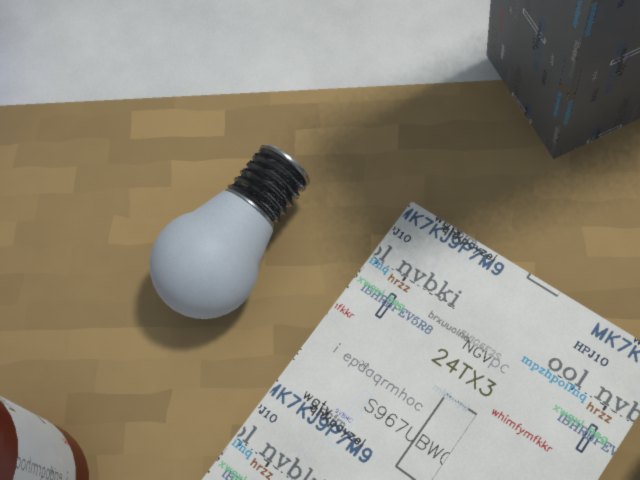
Question: Assess if the spot at pixel [358, 466] is at a larger distance from the camera than the spot at pixel [396, 57].
Answer: No

Question: Is the spot at pixel [378, 338] at a shallower depth than the spot at pixel [4, 455]?
Answer: No

Question: Range to the bulb at [225, 238]?
Answer: 35.4cm, roughly.

Question: Tell me the distance between the bulb at [225, 238] and the spot at pixel [378, 338].
Answer: Close to 7.1cm.

Question: The spot at pixel [148, 423] is how far from the camera?
Answer: 37.0cm from the camera.

Question: Estimate the real-world distance between the spot at pixel [358, 466] and the spot at pixel [148, 423].
Answer: roughly 8.7cm

